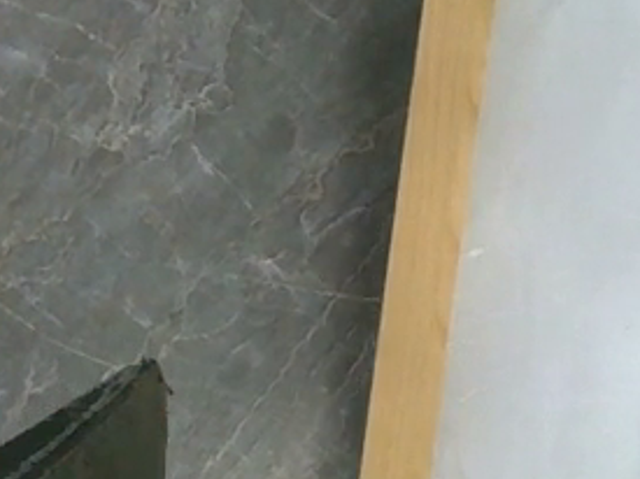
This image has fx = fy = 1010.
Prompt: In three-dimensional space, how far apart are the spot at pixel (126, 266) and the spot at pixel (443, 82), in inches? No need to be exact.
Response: 5

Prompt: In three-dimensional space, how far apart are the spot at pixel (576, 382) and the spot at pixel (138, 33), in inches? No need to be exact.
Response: 7

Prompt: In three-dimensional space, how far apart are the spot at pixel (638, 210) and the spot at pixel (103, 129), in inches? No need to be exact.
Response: 7

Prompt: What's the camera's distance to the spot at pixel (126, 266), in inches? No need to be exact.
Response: 13

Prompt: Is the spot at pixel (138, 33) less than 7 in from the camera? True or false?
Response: False.

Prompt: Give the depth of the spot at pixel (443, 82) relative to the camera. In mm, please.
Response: 327

